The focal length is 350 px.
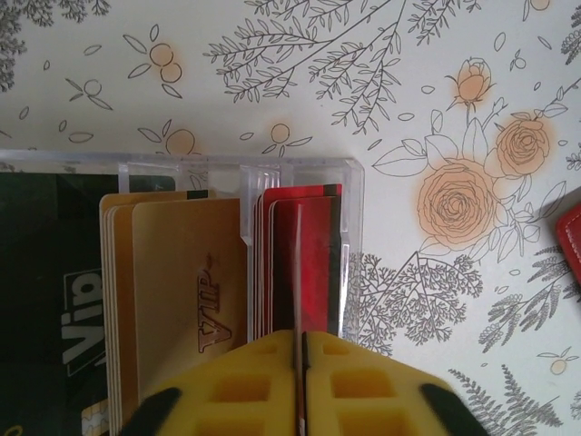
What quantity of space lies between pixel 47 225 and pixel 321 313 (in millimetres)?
89

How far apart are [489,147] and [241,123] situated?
115mm

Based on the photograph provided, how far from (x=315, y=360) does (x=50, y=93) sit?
5.92 inches

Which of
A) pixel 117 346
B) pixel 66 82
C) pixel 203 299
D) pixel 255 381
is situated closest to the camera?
pixel 255 381

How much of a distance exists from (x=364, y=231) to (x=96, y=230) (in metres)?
0.11

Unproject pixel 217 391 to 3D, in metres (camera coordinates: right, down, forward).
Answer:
(-0.015, 0.034, 0.068)

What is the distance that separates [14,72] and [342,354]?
0.17 metres

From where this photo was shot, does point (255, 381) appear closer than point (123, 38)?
Yes

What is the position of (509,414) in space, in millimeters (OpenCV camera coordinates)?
(112, 102, 182)

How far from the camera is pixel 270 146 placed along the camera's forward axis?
155mm

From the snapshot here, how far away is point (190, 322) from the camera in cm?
11.0

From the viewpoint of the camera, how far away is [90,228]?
10.0 centimetres

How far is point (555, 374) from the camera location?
0.18 meters

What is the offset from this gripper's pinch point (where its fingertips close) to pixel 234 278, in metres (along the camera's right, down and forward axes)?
(-0.022, -0.013, 0.030)

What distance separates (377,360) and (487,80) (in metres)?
0.15

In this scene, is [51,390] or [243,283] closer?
[51,390]

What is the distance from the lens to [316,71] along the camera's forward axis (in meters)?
0.15

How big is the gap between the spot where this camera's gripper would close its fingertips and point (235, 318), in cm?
4.0

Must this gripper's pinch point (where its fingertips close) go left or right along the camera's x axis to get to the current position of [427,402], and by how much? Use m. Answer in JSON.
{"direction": "right", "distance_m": 0.020}

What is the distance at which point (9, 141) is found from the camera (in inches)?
5.72

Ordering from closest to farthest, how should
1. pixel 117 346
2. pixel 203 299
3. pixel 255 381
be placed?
pixel 255 381, pixel 117 346, pixel 203 299

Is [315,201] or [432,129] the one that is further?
[432,129]

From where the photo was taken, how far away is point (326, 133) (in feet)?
0.51

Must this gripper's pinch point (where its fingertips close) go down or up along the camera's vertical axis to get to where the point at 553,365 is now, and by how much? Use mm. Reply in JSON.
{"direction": "down", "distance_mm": 42}

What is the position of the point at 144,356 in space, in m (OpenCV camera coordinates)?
(-0.041, 0.038, 0.097)

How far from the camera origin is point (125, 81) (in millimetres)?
147

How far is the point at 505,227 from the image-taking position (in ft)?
0.56
